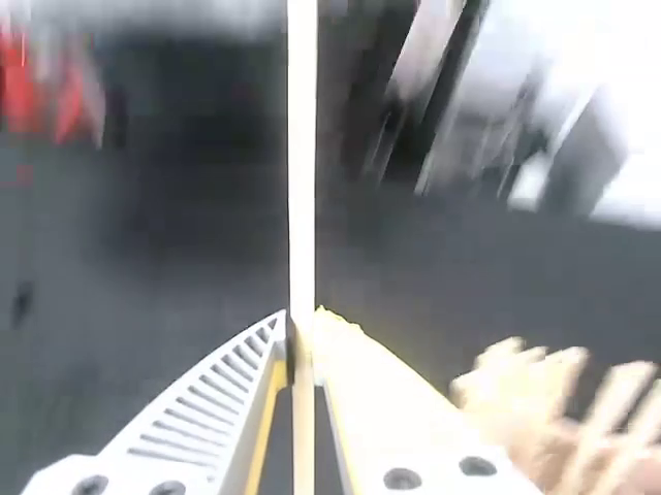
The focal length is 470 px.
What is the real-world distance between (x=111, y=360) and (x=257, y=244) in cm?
14.1

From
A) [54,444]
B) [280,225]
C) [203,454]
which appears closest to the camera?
[203,454]

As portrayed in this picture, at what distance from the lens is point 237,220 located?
16.23 inches

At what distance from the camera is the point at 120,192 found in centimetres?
41.8

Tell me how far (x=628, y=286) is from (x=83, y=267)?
45.7 cm

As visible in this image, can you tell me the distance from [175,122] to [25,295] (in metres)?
0.221

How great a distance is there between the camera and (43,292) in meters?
0.353

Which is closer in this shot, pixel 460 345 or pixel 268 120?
pixel 460 345

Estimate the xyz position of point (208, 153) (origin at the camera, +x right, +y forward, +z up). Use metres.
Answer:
(-0.109, 0.459, 0.087)

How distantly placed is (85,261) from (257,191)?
15.5 cm

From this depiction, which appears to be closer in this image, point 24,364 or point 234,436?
point 234,436

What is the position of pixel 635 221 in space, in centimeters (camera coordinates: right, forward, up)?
(30.7, 45.8, 2.0)

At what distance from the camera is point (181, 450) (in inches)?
3.05

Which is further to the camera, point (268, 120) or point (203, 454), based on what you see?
point (268, 120)

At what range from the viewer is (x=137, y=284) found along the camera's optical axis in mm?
365

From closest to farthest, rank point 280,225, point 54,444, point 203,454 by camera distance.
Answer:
point 203,454 → point 54,444 → point 280,225

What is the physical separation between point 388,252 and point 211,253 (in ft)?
0.496

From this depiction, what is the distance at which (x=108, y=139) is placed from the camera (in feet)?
1.495

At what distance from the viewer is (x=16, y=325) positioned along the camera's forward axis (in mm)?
335

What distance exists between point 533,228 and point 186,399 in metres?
0.419

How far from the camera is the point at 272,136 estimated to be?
1.591ft

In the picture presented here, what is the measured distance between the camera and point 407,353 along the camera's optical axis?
0.353 m

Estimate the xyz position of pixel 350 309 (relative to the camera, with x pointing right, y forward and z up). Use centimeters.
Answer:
(2.5, 37.0, -5.4)
